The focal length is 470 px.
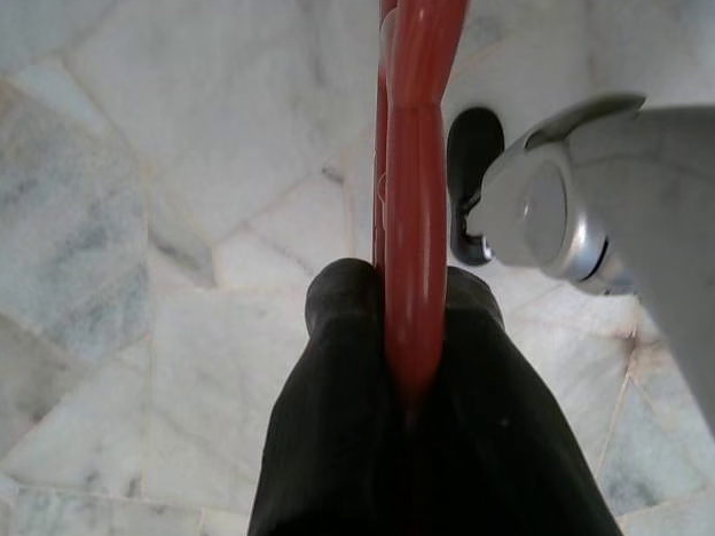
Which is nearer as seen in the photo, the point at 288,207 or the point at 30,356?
the point at 288,207

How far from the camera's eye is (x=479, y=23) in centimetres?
54.6

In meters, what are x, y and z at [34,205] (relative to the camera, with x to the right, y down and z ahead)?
(-0.452, -0.088, 0.655)

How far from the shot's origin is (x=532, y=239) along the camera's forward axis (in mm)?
287

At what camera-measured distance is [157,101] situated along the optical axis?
1.984 feet

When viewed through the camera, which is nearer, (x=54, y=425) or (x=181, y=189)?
(x=181, y=189)

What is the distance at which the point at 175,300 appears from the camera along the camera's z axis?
2.190ft

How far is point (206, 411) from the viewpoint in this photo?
0.706 metres

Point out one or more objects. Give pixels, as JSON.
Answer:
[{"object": "red hanger", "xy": [416, 164]}]

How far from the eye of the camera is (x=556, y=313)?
2.000 ft

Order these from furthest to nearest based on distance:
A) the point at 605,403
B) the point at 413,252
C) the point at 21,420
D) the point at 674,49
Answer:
the point at 21,420 → the point at 605,403 → the point at 674,49 → the point at 413,252

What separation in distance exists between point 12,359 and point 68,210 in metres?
0.263

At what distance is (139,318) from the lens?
2.231ft

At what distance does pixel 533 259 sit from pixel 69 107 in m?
0.624

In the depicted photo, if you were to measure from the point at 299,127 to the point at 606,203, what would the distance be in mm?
454

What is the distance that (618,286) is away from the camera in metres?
0.249

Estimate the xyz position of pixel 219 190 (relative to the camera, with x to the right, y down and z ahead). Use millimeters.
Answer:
(-183, -103, 623)

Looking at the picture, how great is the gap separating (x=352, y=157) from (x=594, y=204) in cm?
40.9
